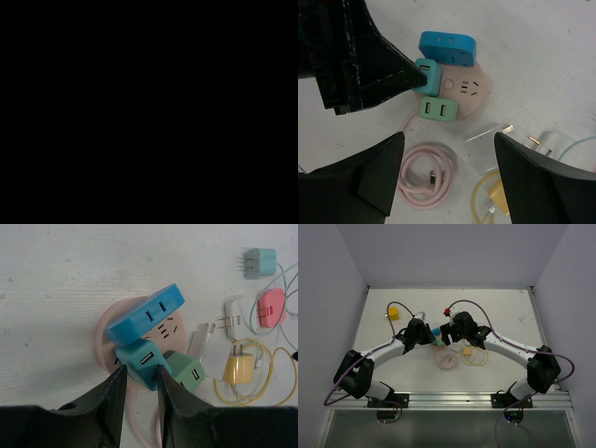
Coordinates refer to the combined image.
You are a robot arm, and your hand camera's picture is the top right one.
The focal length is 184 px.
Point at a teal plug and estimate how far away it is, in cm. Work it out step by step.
Position in the image: (431, 77)
Edges: (425, 94), (429, 59)
Span in pixels = sqrt((429 - 425)^2 + (94 - 59)^2) = 35 px
True span: about 4.0 cm
Depth = focal length * true span / span in pixels = 184 * 4.0 / 35 = 21.0 cm
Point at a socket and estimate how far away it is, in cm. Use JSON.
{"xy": [473, 93], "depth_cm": 24.6}
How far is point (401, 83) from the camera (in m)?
0.184
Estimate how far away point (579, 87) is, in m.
0.251
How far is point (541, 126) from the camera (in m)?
0.259
